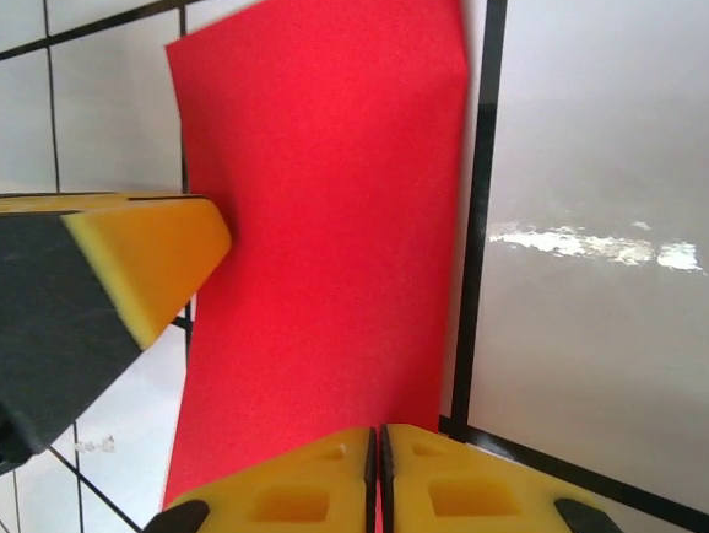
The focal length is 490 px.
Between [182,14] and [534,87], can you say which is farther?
[182,14]

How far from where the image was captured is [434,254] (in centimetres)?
9.8

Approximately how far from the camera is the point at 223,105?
0.136 meters

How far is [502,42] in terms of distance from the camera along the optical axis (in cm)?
8.6

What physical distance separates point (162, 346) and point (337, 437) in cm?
11.4

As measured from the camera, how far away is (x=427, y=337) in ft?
0.330

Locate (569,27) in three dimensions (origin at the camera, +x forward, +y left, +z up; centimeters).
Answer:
(7.9, -3.6, 3.9)

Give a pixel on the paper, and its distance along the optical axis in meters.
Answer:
(326, 193), 0.114 meters

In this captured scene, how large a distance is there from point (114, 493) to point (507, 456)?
195mm

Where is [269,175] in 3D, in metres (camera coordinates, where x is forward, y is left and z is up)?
(0.127, 0.022, 0.024)

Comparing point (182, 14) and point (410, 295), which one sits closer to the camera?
point (410, 295)

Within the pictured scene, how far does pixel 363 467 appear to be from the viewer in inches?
2.83

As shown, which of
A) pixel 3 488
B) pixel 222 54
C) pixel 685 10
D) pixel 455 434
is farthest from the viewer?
pixel 3 488

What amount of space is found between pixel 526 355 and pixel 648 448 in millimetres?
24

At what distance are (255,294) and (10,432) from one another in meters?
0.065

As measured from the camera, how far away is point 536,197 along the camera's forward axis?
8.5cm

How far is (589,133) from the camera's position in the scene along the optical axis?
79 millimetres

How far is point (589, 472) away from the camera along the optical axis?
0.278ft
